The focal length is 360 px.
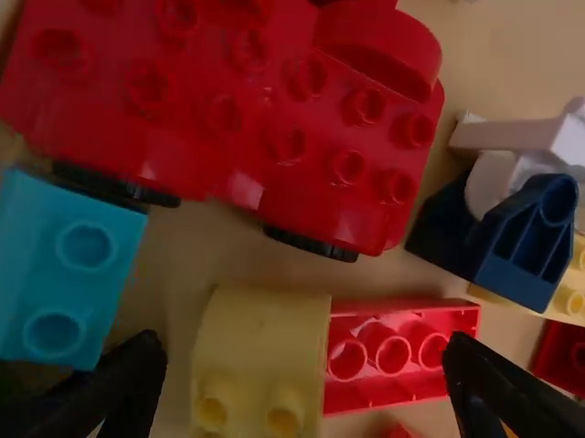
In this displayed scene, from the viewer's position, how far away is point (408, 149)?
3.85 inches

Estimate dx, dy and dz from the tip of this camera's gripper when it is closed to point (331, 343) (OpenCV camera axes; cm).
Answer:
(0.9, 0.2, 1.4)

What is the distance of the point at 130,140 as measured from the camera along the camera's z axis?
0.069m

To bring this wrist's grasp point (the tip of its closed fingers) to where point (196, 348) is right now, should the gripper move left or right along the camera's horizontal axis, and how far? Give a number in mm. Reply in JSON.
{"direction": "left", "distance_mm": 27}

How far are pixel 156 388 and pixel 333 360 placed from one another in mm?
51

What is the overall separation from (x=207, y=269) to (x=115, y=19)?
6.4cm

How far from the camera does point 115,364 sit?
0.072 metres

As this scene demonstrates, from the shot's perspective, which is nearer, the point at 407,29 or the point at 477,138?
the point at 407,29

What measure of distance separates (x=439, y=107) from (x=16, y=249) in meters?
0.105

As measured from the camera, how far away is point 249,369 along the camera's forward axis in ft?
0.279

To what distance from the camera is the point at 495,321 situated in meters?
0.146

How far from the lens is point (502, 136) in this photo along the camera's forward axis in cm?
10.6

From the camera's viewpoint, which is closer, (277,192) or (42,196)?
(42,196)

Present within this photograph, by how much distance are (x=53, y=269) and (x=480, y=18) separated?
15.0cm

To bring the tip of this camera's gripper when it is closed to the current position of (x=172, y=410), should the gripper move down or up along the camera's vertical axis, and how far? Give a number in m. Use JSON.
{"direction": "down", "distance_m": 0.021}

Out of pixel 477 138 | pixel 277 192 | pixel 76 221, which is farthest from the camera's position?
pixel 477 138

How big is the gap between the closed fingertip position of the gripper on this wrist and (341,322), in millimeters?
20

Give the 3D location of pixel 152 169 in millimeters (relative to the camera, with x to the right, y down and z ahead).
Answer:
(-29, -11, 70)

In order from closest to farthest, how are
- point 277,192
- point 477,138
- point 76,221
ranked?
point 76,221, point 277,192, point 477,138

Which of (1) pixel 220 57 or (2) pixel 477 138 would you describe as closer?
(1) pixel 220 57

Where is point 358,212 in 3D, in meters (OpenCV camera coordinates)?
(0.015, -0.003, 0.091)

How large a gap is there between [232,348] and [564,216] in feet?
0.324

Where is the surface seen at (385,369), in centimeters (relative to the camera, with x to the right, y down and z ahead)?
(2.7, 4.8, 11.5)

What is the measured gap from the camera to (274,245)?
0.109 m

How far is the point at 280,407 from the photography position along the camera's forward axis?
0.083 m

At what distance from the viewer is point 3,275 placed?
6.4cm

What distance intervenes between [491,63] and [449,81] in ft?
0.069
